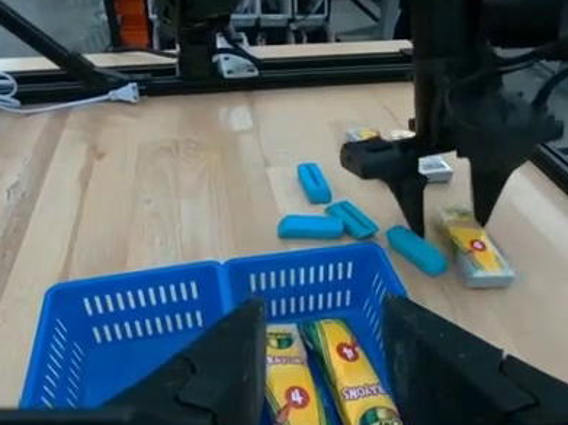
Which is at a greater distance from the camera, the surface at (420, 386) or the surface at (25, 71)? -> The surface at (25, 71)
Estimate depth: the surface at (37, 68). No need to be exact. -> 706 mm
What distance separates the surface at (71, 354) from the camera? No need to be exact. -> 300 mm
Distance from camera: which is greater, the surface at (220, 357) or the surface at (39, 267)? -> The surface at (39, 267)
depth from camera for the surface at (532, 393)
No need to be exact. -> 61 mm
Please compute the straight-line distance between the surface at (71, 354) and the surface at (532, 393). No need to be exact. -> 303 mm
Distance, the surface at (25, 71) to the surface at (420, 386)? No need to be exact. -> 761 mm
